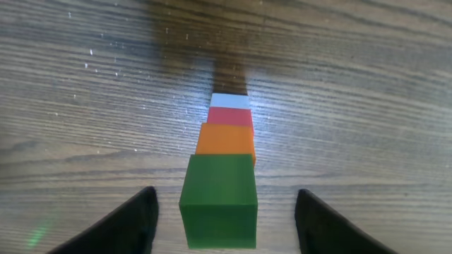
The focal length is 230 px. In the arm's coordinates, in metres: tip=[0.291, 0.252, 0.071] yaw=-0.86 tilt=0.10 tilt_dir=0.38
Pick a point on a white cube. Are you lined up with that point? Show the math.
White cube: at (230, 101)
Where the gripper would land: (227, 197)
Error right in the image ~ 0.000 m
Error up in the image ~ 0.014 m
Image right, in the arm's axes = (cos(yaw), sin(yaw)) = (cos(-0.86), sin(-0.86)) = (0.652, -0.758)
Image up, in the arm's axes = (-sin(yaw), cos(yaw)) = (0.758, 0.652)
Move = error right * image right + error up * image up = 0.000 * (0.652, -0.758) + 0.014 * (0.758, 0.652) = (0.011, 0.009) m
Goal = tip + move = (0.291, 0.252) + (0.011, 0.009) = (0.302, 0.261) m
Distance to move = sqrt(0.011**2 + 0.009**2) = 0.014 m
Lined up (within 0.02 m)? 0.014 < 0.02, so yes
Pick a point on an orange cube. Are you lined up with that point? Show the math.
Orange cube: at (226, 140)
Where the gripper would land: (227, 197)
Error right in the image ~ -0.001 m
Error up in the image ~ 0.016 m
Image right, in the arm's axes = (cos(yaw), sin(yaw)) = (cos(-0.86), sin(-0.86)) = (0.652, -0.758)
Image up, in the arm's axes = (-sin(yaw), cos(yaw)) = (0.758, 0.652)
Move = error right * image right + error up * image up = -0.001 * (0.652, -0.758) + 0.016 * (0.758, 0.652) = (0.011, 0.011) m
Goal = tip + move = (0.291, 0.252) + (0.011, 0.011) = (0.302, 0.263) m
Distance to move = sqrt(0.011**2 + 0.011**2) = 0.016 m
Lined up (within 0.02 m)? 0.016 < 0.02, so yes
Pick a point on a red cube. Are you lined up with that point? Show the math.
Red cube: at (229, 117)
Where the gripper would land: (227, 197)
Error right in the image ~ 0.000 m
Error up in the image ~ 0.016 m
Image right, in the arm's axes = (cos(yaw), sin(yaw)) = (cos(-0.86), sin(-0.86)) = (0.652, -0.758)
Image up, in the arm's axes = (-sin(yaw), cos(yaw)) = (0.758, 0.652)
Move = error right * image right + error up * image up = 0.000 * (0.652, -0.758) + 0.016 * (0.758, 0.652) = (0.012, 0.010) m
Goal = tip + move = (0.291, 0.252) + (0.012, 0.010) = (0.303, 0.262) m
Distance to move = sqrt(0.012**2 + 0.010**2) = 0.016 m
Lined up (within 0.02 m)? 0.016 < 0.02, so yes
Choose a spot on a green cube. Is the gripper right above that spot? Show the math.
Green cube: at (219, 200)
Where the gripper would land: (227, 197)
Error right in the image ~ -0.001 m
Error up in the image ~ 0.016 m
Image right, in the arm's axes = (cos(yaw), sin(yaw)) = (cos(-0.86), sin(-0.86)) = (0.652, -0.758)
Image up, in the arm's axes = (-sin(yaw), cos(yaw)) = (0.758, 0.652)
Move = error right * image right + error up * image up = -0.001 * (0.652, -0.758) + 0.016 * (0.758, 0.652) = (0.011, 0.011) m
Goal = tip + move = (0.291, 0.252) + (0.011, 0.011) = (0.302, 0.263) m
Distance to move = sqrt(0.011**2 + 0.011**2) = 0.016 m
Lined up (within 0.02 m)? 0.016 < 0.02, so yes
